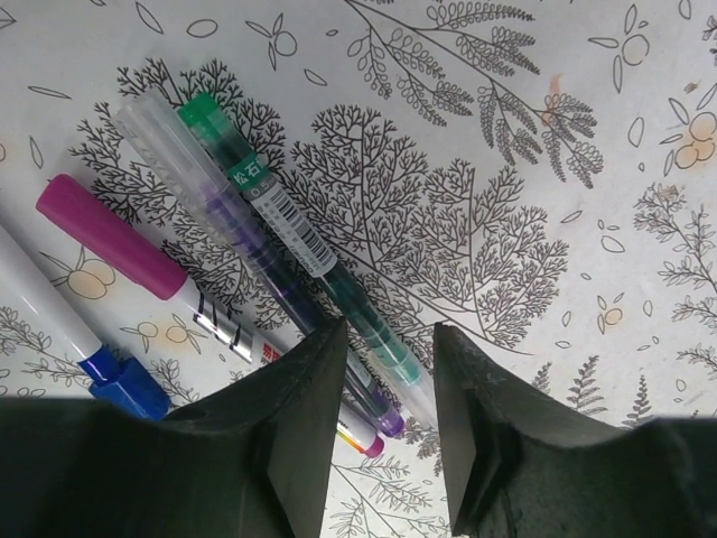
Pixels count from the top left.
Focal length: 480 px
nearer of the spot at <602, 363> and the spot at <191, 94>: the spot at <191, 94>
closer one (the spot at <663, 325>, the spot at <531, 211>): the spot at <531, 211>
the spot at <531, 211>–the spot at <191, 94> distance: 0.106 meters
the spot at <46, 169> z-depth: 0.134 meters
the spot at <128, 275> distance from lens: 0.142 meters
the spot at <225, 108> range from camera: 0.130 meters
